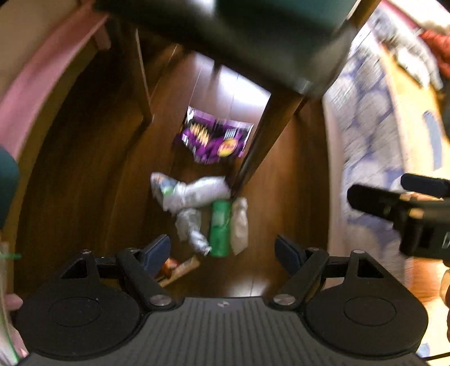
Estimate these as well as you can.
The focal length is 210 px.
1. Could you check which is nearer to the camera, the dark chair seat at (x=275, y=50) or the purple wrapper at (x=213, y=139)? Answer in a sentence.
In the depth comparison of the dark chair seat at (x=275, y=50) and the purple wrapper at (x=213, y=139), the closer one is the dark chair seat.
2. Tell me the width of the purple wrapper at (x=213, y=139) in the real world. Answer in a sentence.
The true width of the purple wrapper at (x=213, y=139) is 18.5 centimeters.
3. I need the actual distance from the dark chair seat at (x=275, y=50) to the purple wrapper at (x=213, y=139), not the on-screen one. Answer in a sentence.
The Euclidean distance from the dark chair seat at (x=275, y=50) to the purple wrapper at (x=213, y=139) measures 43.6 centimeters.
